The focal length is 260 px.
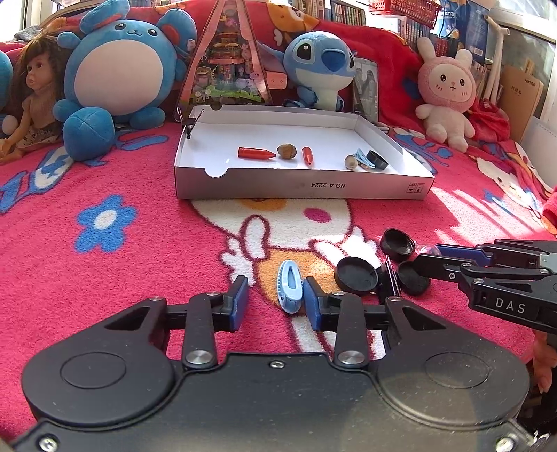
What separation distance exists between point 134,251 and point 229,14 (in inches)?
15.48

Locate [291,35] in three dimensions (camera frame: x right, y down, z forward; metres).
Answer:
(0.031, -0.393, 0.454)

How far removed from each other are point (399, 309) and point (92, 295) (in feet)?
0.609

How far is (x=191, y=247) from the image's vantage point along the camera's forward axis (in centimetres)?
19.6

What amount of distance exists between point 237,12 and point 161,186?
31.7 cm

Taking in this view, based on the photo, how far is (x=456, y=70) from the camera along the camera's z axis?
455 mm

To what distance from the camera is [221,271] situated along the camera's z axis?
182mm

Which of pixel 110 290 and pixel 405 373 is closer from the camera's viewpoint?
pixel 405 373

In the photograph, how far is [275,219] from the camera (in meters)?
0.234

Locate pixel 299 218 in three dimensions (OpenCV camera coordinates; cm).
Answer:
(2.1, -0.1, 24.0)

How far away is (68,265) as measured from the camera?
156 millimetres

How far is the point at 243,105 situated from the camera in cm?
43.6

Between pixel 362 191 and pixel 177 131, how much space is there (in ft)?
0.967

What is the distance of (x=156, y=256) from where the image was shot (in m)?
0.183

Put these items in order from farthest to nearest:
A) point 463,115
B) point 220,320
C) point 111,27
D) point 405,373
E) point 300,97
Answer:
point 463,115 → point 300,97 → point 111,27 → point 220,320 → point 405,373

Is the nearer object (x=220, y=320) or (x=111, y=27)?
(x=220, y=320)

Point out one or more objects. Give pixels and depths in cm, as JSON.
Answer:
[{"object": "red cartoon-print blanket", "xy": [104, 271], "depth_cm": 16.1}, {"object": "light blue hair clip", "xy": [289, 286], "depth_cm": 16.2}, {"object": "shallow white cardboard box", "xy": [303, 185], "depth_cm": 25.2}]

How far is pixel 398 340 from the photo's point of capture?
0.069 metres
